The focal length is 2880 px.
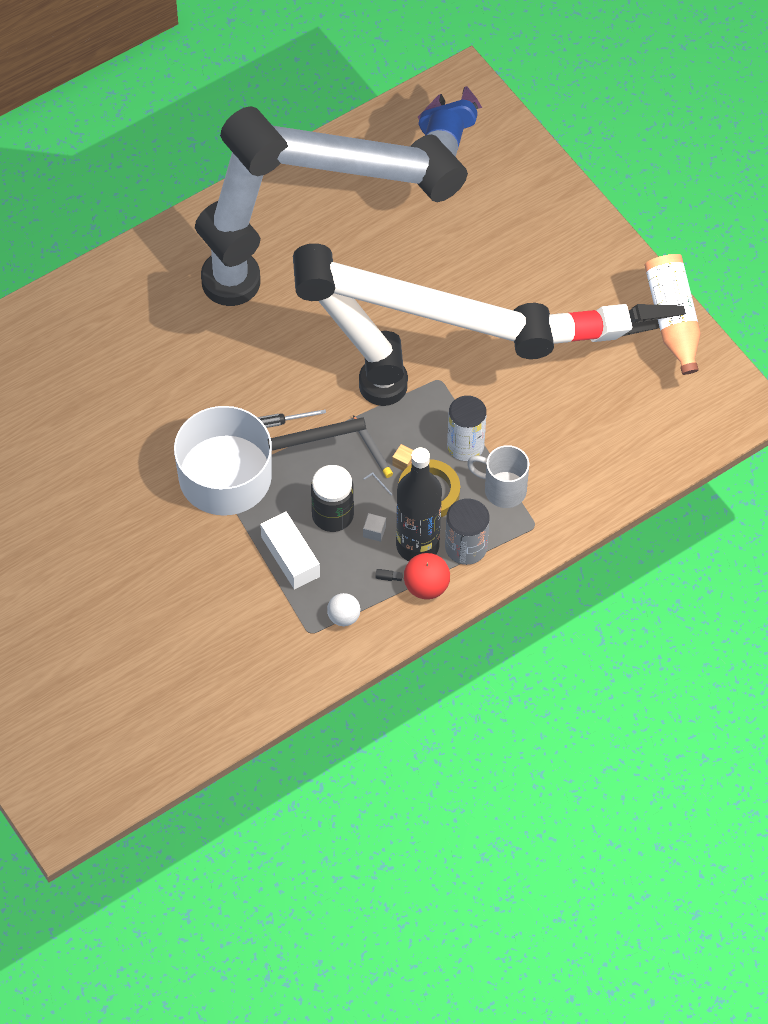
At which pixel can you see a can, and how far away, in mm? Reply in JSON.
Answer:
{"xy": [466, 427], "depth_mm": 5007}

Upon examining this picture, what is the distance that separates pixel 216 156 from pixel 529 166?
1.318m

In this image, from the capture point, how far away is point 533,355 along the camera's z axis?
16.205ft

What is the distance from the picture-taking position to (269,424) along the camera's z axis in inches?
202.00

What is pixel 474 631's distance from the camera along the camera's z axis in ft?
19.562

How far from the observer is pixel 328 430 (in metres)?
5.008

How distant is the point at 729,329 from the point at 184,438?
67.58 inches

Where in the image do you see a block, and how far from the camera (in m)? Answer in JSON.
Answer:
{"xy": [374, 527], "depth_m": 5.004}

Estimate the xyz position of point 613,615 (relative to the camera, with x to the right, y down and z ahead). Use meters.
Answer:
(0.477, 0.215, 5.983)

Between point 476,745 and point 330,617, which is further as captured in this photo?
point 476,745

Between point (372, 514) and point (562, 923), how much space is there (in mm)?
1082

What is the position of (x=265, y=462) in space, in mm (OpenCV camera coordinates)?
(-210, -88, 5102)

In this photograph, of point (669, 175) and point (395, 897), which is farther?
point (669, 175)

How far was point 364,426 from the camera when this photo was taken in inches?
197.01

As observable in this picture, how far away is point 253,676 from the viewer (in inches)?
192.79

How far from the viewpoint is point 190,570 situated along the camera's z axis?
499.9 centimetres

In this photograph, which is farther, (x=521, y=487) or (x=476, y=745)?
(x=476, y=745)

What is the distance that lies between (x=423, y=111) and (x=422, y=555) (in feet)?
2.840

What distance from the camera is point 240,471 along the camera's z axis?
5092 mm
